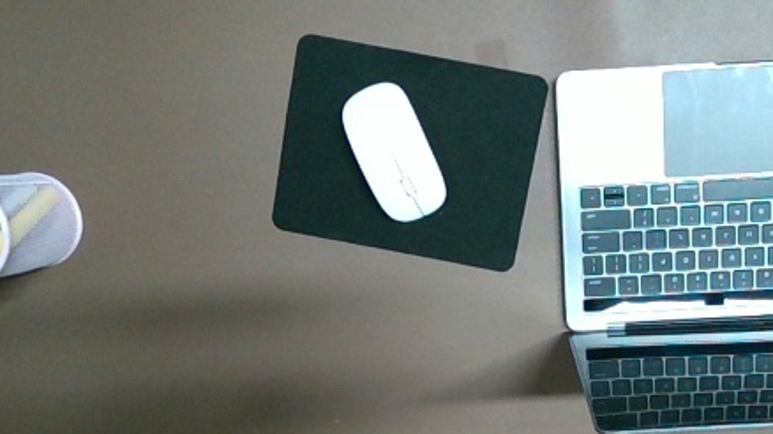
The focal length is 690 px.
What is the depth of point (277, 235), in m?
0.58
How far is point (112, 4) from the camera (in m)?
0.56
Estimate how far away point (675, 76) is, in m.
0.54
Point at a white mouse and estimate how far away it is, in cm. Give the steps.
Location: (390, 147)
Edge pixels: (364, 88), (421, 217)
Size in pixels = sqrt((421 - 364)**2 + (217 - 88)**2) = 141 px
Actual size ~ 11.1 cm
Depth = focal length * actual size / size in pixels = 690 * 11.1 / 141 = 54.3 cm
